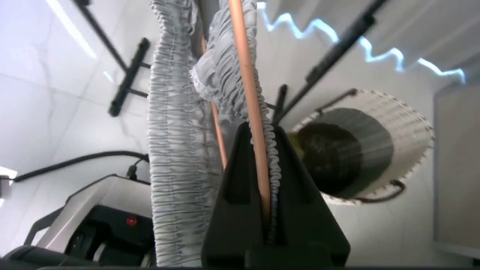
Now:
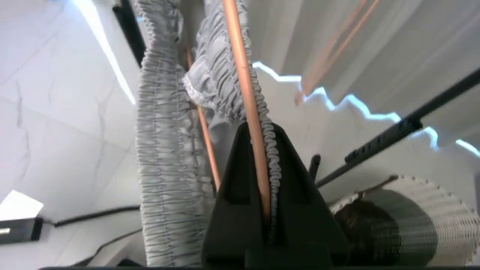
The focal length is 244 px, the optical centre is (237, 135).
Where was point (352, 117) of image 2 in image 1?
[319, 42]
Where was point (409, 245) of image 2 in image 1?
[370, 161]
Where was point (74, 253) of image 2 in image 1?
[42, 205]
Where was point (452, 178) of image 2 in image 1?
[414, 98]
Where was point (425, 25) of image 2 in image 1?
out of view
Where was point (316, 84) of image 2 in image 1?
[279, 9]
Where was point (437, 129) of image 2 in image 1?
[402, 50]
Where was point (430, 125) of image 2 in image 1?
[395, 46]
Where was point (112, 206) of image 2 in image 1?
[74, 156]
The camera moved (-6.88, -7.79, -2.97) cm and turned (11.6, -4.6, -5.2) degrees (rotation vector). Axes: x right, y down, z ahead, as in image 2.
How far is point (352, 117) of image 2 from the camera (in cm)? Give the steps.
In image 1: (319, 42)
Lens distortion: small
With the camera's turn undone = (319, 42) rotated by (-11.6, 4.6, 5.2) degrees = (342, 102)
Parallax in y = 102 − 117 = -15 px
Pixels from centre = 102 − 135 = -33 px
Depth = (focal length × move down − pixels from centre × move ahead) / parallax = (244 × (-7.79) − (-33) × (-2.97)) / (-15) = (-1900.76 − 98.01) / (-15) = -1998.77 / (-15) = 133.3 cm
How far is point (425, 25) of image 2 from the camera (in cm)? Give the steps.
In image 1: out of view, so can't triangulate
Estimated depth ≈ 87.4 cm
